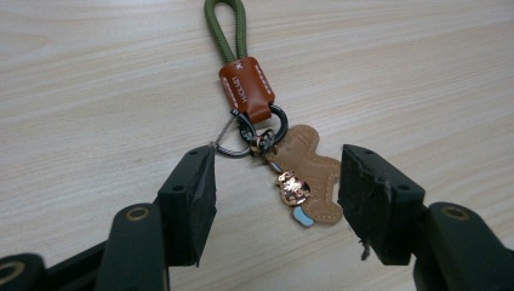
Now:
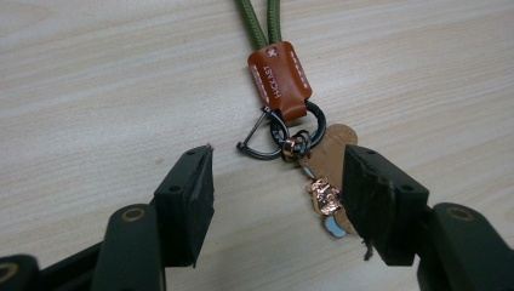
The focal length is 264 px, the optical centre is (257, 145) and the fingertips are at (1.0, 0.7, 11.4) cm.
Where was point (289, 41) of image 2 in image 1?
[254, 57]
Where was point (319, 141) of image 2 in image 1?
[282, 137]
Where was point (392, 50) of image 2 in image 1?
[347, 65]
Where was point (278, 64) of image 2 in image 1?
[244, 75]
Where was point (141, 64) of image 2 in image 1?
[125, 80]
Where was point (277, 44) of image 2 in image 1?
[243, 59]
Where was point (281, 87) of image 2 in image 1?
[247, 93]
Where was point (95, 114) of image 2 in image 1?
[81, 121]
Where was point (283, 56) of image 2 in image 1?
[248, 68]
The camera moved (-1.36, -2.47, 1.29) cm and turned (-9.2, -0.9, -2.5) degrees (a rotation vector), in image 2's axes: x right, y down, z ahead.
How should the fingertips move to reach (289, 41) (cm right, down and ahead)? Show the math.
Match in image 1: (254, 57)
Lens distortion: small
With the camera's turn undone = (254, 57) rotated by (9.2, 0.9, 2.5) degrees = (263, 7)
Shift in y = 7 - 41 = -34 px
Pixels from centre = 7 - 145 = -138 px
Depth = (focal length * move down - pixels from centre * move ahead) / shift = (264 * (-2.47) - (-138) * 1.29) / (-34) = (-652.08 - (-178.02)) / (-34) = -474.06 / (-34) = 13.9 cm
Right of the camera = (x - centre x) * depth / focal length = (289 - 257) * 13.9 / 264 = 1.7 cm
Down from the camera = (y - centre y) * depth / focal length = (41 - 145) * 13.9 / 264 = -5.5 cm
From the fingertips = (right, down, depth) - fingertips = (1.7, -5.5, 13.9) - (1.0, 0.7, 11.4) = (0.7, -6.2, 2.5) cm
Is that point where the fingertips would close? no
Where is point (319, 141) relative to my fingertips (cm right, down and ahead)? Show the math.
Match in image 1: (282, 137)
Lens distortion: small
With the camera's turn undone = (282, 137) rotated by (9.2, 0.9, 2.5) degrees = (288, 95)
Shift in y = 95 - 141 = -46 px
Pixels from centre = 95 - 145 = -50 px
Depth = (focal length * move down - pixels from centre * move ahead) / shift = (264 * (-2.47) - (-50) * 1.29) / (-46) = (-652.08 - (-64.5)) / (-46) = -587.58 / (-46) = 12.8 cm
Right of the camera = (x - centre x) * depth / focal length = (319 - 257) * 12.8 / 264 = 3.0 cm
Down from the camera = (y - centre y) * depth / focal length = (141 - 145) * 12.8 / 264 = -0.2 cm
From the fingertips = (right, down, depth) - fingertips = (3.0, -0.2, 12.8) - (1.0, 0.7, 11.4) = (2.0, -0.9, 1.4) cm
Is that point where the fingertips would close? no
